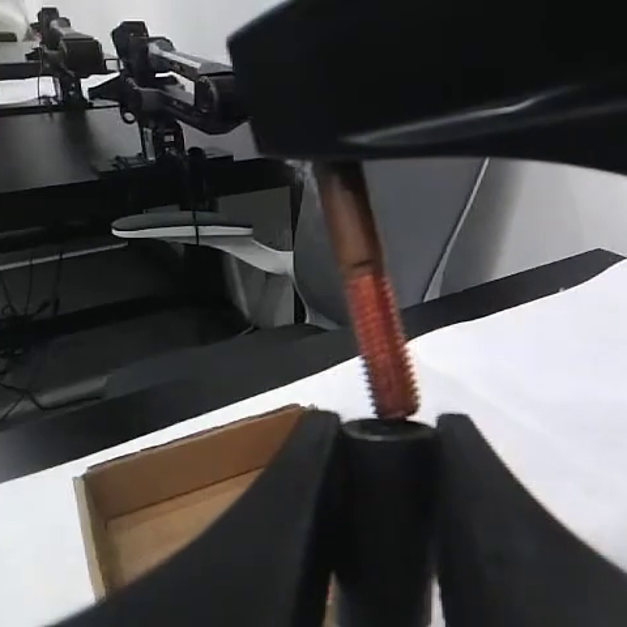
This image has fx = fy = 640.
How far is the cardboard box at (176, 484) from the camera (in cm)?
39.8
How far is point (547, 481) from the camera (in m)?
0.448
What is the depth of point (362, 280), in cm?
11.3
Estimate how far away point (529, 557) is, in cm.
7.2
